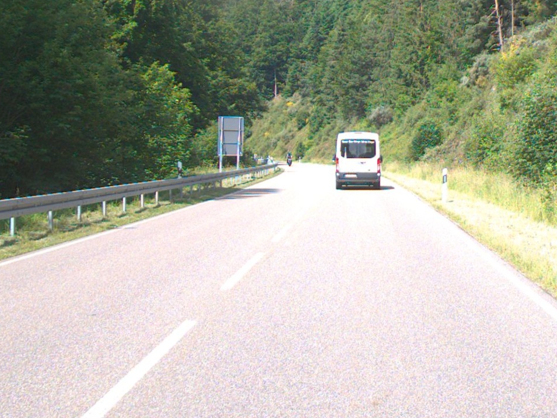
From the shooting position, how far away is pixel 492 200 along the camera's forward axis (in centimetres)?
2914

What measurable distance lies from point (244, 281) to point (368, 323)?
307 cm

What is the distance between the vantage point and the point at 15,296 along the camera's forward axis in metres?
10.7

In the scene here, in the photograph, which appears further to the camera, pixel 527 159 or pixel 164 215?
pixel 527 159

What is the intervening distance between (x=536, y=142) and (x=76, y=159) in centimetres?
1457

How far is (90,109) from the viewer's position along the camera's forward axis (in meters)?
29.7

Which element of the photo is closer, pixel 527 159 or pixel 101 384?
pixel 101 384

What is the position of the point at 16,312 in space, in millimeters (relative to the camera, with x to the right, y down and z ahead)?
(-2562, 957, 9730)

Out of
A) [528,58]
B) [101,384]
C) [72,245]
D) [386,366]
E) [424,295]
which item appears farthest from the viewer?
[528,58]

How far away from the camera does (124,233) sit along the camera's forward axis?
19250 mm

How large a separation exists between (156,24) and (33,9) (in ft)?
151

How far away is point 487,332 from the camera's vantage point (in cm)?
816

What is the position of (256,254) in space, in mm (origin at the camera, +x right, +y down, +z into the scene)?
(-319, 662, 14643)

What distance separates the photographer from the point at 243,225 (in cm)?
2086

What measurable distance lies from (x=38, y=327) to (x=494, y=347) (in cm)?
401

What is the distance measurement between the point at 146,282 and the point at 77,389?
5270 mm

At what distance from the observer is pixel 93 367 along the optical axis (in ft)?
23.4

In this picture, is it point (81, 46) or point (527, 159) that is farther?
point (81, 46)

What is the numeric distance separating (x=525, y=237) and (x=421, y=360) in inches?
428

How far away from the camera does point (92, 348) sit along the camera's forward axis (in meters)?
7.77

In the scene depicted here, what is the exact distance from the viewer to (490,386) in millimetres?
6379

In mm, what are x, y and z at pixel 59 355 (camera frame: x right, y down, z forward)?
(-1664, 1065, 7562)

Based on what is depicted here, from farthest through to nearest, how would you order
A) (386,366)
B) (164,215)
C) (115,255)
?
1. (164,215)
2. (115,255)
3. (386,366)
